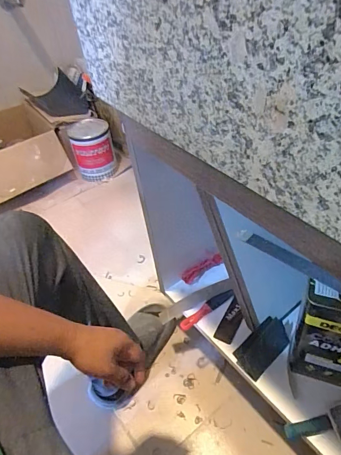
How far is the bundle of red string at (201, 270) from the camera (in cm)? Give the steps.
Endpoints: (182, 280), (221, 255)
True size ≈ 11.5 cm
Size in the image = √((221 − 182)² + (280 − 255)²) = 46 px
Focal length ≈ 360 px
Depth = focal length × true size ÷ size in the image = 360 × 11.5 ÷ 46 = 90.0 cm
